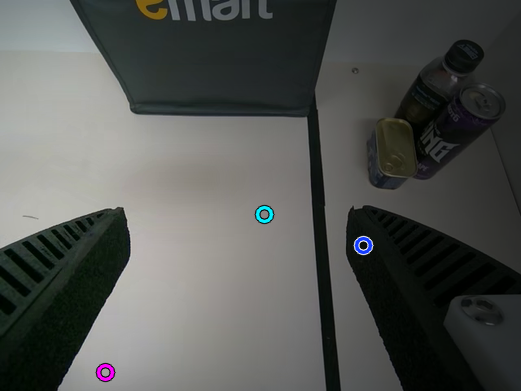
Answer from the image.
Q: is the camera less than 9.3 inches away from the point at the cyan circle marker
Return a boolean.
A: False
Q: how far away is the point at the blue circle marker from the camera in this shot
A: 3.9 inches.
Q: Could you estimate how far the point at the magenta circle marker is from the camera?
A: 14.5 inches.
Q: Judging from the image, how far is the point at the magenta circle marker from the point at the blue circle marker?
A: 15.4 inches.
